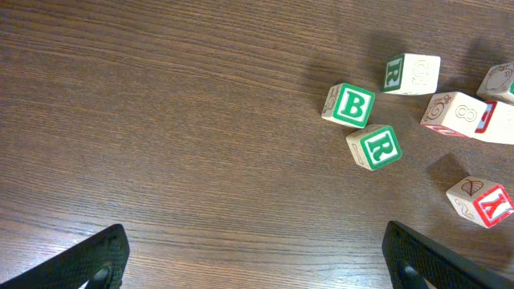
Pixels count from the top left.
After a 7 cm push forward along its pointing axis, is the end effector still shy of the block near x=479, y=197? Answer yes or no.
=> yes
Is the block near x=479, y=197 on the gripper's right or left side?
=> right
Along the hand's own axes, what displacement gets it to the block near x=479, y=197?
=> right: 19.4 cm / down: 6.8 cm / forward: 11.3 cm
